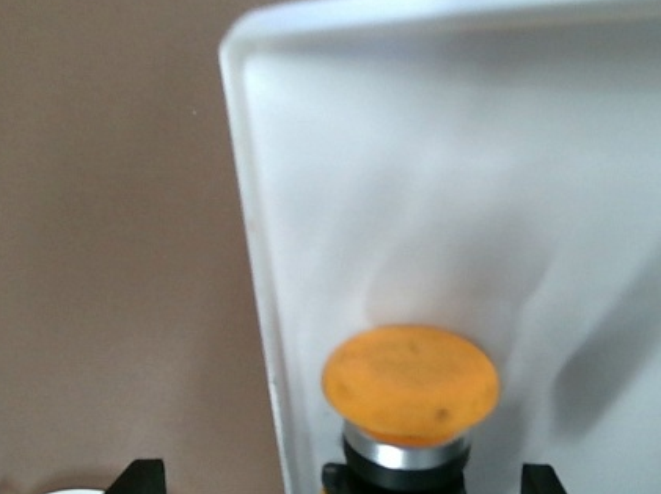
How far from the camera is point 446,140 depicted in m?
0.144

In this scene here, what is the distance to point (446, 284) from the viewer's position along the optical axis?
0.154 metres

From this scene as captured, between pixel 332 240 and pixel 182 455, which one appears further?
pixel 182 455

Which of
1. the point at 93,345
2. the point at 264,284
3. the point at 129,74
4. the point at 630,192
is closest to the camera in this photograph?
the point at 630,192

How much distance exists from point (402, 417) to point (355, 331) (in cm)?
3.4

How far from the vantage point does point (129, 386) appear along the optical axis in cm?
41.3

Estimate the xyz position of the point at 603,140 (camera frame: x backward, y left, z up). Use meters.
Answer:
(-0.139, -0.065, 0.025)

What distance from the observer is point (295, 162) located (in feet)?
0.502

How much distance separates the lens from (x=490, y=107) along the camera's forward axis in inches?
5.53

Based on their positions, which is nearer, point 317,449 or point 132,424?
point 317,449

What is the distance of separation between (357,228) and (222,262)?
238 mm

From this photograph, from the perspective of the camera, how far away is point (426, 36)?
138mm

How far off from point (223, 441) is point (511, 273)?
318 mm

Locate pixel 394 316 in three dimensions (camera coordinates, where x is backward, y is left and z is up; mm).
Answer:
(-159, -17, -18)

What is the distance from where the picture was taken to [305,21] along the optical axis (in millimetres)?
143

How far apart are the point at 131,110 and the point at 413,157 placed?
0.843 ft

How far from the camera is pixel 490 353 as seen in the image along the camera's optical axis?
0.159 meters

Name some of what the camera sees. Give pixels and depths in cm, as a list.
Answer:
- button [410, 397]: 13.3 cm
